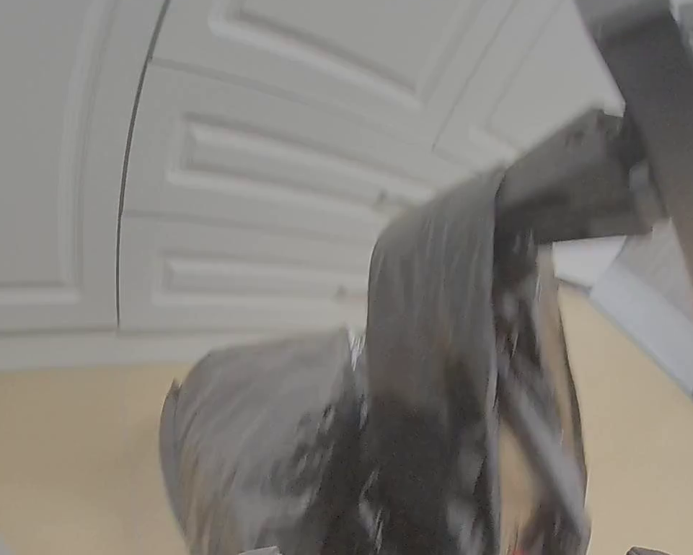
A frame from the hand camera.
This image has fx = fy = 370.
From where this photo was taken, how far away is the surface at (171, 295) (cm)? Leave out the unit. -> 56.3
How much distance separates the camera from the surface at (401, 60) (cm)? Leave out the unit. -> 48.8
Depth to the surface at (200, 194), please. Give it in cm. Leave out the unit. -> 50.1
Find the distance between the surface at (256, 258) and the camera. Give it in cm. Leave out the unit. -> 58.5
Is the surface at (218, 211) less than 110 centimeters from the camera? -> yep
what is distance of the surface at (339, 115) to the camera
Give it in cm. Leave out the unit. -> 50.7
